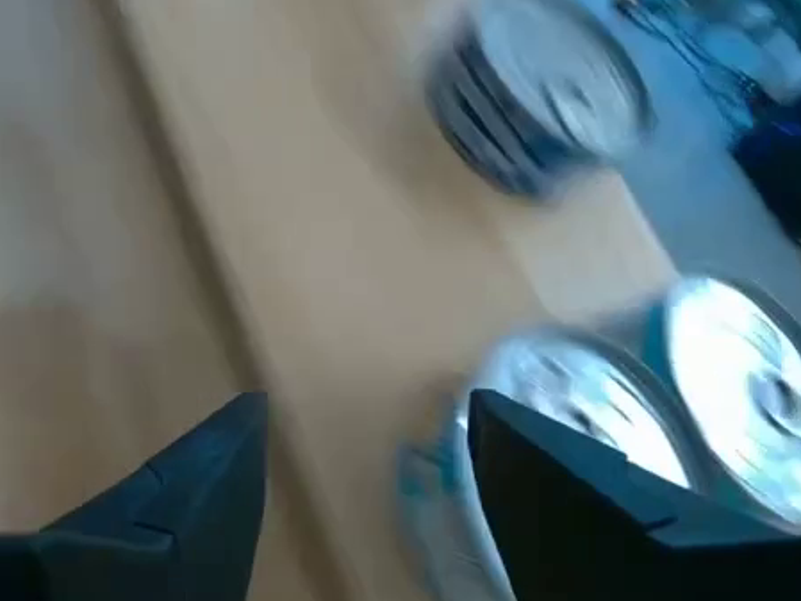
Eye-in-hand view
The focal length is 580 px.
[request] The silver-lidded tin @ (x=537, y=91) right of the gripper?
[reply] yes
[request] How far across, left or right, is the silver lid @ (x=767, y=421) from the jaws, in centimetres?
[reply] Roughly 13.3 centimetres to the right for the silver lid @ (x=767, y=421).
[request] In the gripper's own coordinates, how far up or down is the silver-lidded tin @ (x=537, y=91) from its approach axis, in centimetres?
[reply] The up/down move of the end effector in its own frame that lines it up with the silver-lidded tin @ (x=537, y=91) is 5.8 centimetres up.
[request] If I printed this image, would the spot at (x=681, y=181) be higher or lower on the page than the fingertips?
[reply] The spot at (x=681, y=181) is higher in the image.
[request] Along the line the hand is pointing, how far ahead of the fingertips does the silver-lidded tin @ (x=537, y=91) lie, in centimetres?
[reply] Close to 12.6 centimetres.
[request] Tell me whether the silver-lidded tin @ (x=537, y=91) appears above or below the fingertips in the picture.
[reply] The silver-lidded tin @ (x=537, y=91) appears above the fingertips in the picture.
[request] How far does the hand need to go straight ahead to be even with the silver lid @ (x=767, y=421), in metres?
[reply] Roughly 0.066 metres.
